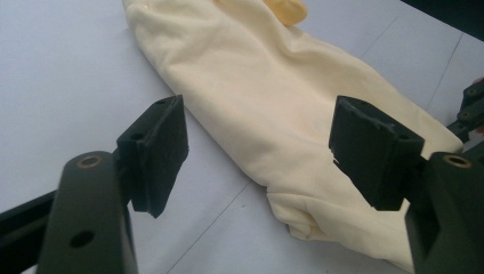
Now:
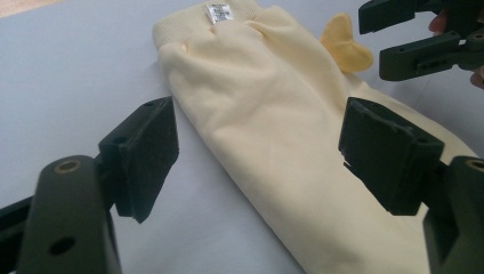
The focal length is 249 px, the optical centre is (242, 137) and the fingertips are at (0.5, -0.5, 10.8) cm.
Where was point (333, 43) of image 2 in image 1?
[273, 1]
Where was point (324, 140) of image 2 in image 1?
[265, 78]
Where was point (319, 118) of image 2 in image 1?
[261, 62]
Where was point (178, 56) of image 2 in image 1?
[141, 12]
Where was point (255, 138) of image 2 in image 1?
[202, 72]
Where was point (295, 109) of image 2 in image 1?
[239, 53]
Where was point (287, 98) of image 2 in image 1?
[231, 44]
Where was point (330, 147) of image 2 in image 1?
[269, 83]
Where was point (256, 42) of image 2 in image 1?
[204, 1]
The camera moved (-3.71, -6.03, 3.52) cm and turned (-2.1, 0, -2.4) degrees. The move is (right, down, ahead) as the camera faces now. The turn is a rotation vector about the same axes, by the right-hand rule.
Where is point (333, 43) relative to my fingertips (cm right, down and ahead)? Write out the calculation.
Match in image 1: (273, 1)
Lens distortion: small
Corrected for the turn = (273, 1) rotated by (2.1, 0, 2.4) degrees = (280, -10)
Shift in x = 280 - 333 = -53 px
Pixels from centre = 280 - 242 = 38 px
Depth = (focal length * move right - pixels from centre * move ahead) / shift = (249 * (-3.71) - 38 * 3.52) / (-53) = (-923.79 - 133.76) / (-53) = -1057.55 / (-53) = 20.0 cm
Right of the camera = (x - centre x) * depth / focal length = (333 - 242) * 20.0 / 249 = 7.3 cm
Down from the camera = (y - centre y) * depth / focal length = (43 - 137) * 20.0 / 249 = -7.6 cm
Offset = (right, down, depth) - fingertips = (7.3, -7.6, 20.0) - (0.5, -0.5, 10.8) = (6.8, -7.1, 9.2) cm
Would closing now pinch that exact spot? no
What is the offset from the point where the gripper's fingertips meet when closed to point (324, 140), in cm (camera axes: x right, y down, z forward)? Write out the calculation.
Match in image 1: (265, 78)
Lens distortion: small
Corrected for the turn = (265, 78) rotated by (2.1, 0, 2.4) degrees = (268, 69)
Shift in y = 69 - 140 = -71 px
Pixels from centre = 69 - 137 = -68 px
Depth = (focal length * move down - pixels from centre * move ahead) / shift = (249 * (-6.03) - (-68) * 3.52) / (-71) = (-1501.47 - (-239.36)) / (-71) = -1262.11 / (-71) = 17.8 cm
Right of the camera = (x - centre x) * depth / focal length = (324 - 242) * 17.8 / 249 = 5.9 cm
Down from the camera = (y - centre y) * depth / focal length = (140 - 137) * 17.8 / 249 = 0.2 cm
Offset = (right, down, depth) - fingertips = (5.9, 0.2, 17.8) - (0.5, -0.5, 10.8) = (5.4, 0.7, 7.0) cm
Would closing now pinch that exact spot? no
